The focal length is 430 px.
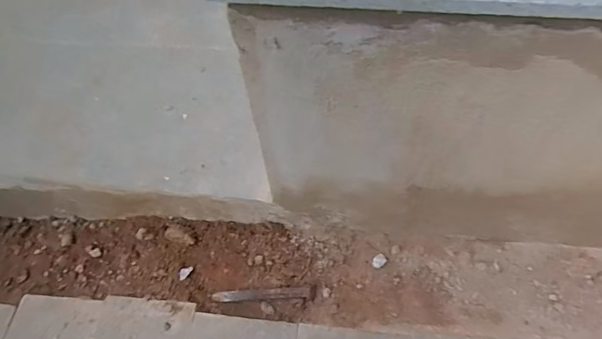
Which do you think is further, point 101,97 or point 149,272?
point 101,97

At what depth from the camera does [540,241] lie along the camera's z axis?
23.61 inches

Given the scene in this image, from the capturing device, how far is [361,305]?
59.1 cm

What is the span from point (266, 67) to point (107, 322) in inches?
18.98

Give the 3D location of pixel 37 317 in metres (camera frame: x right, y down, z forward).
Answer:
(-0.409, 0.229, 0.660)

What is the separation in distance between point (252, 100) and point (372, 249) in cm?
32.2

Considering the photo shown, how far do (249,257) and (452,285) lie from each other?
0.974 ft

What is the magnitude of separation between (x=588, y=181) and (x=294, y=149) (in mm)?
326

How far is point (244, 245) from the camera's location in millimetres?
664

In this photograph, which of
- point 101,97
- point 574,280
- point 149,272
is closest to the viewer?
point 574,280

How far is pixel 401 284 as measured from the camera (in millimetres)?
603

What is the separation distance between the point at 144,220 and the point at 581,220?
0.652 meters

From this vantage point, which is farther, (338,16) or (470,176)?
(470,176)

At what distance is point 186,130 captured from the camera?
0.723 metres

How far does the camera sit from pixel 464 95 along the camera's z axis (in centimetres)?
38.3

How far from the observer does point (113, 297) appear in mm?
655

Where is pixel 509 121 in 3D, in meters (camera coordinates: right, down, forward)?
(0.200, -0.046, 0.408)

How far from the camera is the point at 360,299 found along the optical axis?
1.955ft

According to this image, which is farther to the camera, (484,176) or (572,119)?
(484,176)

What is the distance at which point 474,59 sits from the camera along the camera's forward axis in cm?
34.5

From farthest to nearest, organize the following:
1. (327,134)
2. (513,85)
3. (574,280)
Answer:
(574,280), (327,134), (513,85)

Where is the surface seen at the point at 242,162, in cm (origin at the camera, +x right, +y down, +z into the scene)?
(-9.0, -1.0, 65.4)

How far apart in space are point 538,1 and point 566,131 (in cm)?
17.4
